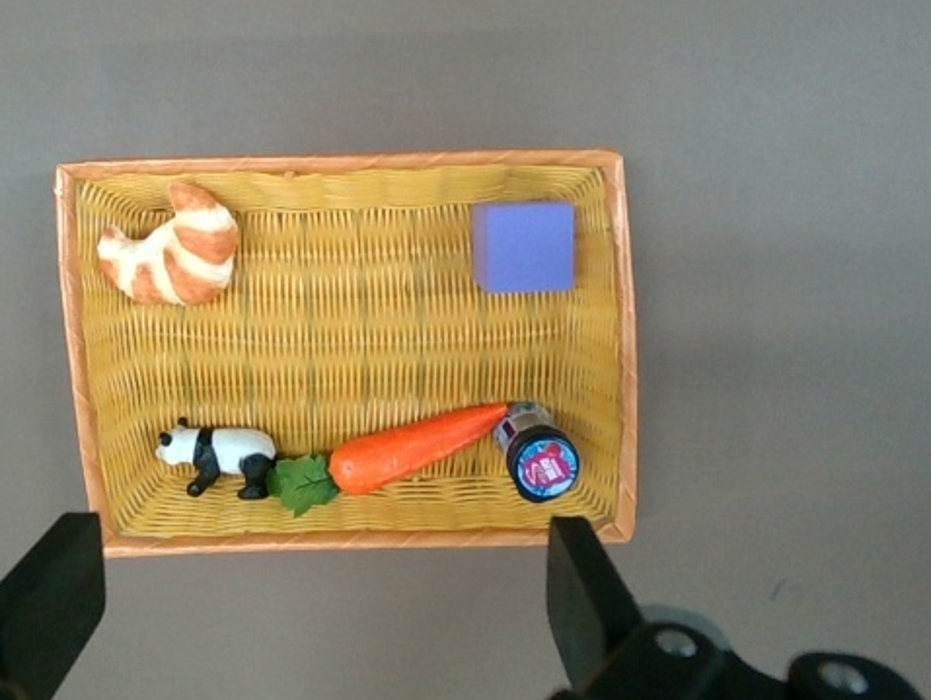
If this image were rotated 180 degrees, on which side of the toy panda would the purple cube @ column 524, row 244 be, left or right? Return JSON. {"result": "left"}
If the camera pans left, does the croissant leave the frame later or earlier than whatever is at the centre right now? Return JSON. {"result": "later"}
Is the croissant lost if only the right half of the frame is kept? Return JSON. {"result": "yes"}
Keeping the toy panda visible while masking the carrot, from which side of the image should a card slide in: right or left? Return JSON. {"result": "right"}
